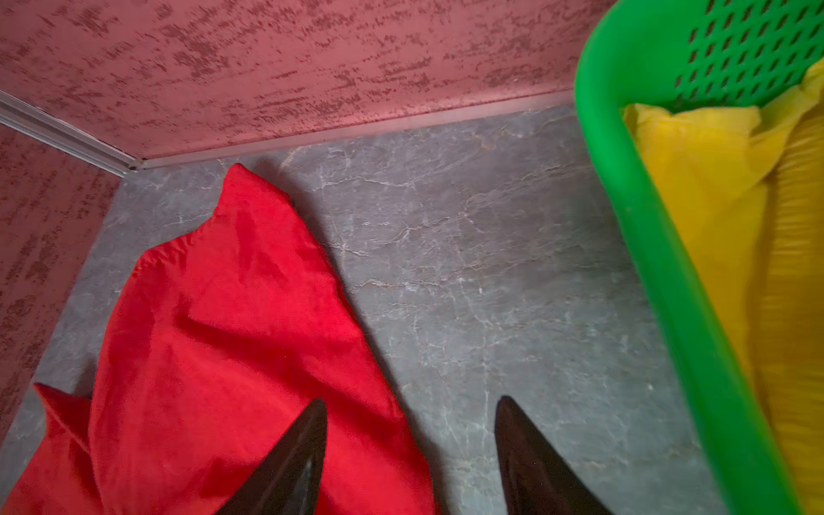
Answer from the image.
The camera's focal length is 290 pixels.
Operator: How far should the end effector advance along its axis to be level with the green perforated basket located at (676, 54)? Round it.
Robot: 4 inches.
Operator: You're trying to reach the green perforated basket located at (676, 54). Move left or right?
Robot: Right.
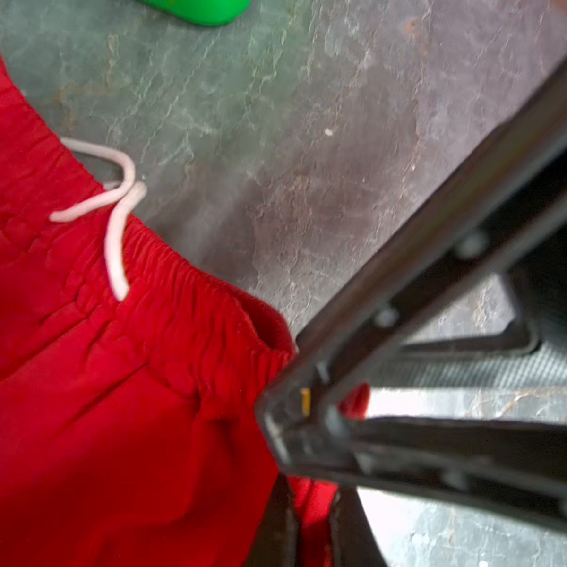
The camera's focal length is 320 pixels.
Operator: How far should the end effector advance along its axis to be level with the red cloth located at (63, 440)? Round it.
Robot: 1 inch.
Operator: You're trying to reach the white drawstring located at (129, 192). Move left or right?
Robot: Left.
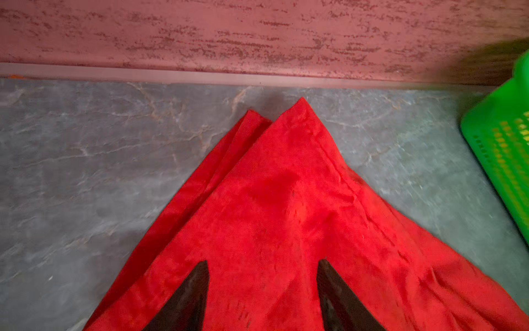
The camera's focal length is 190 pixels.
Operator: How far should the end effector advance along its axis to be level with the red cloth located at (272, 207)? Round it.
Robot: 4 inches.
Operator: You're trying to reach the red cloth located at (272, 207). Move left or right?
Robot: Right.
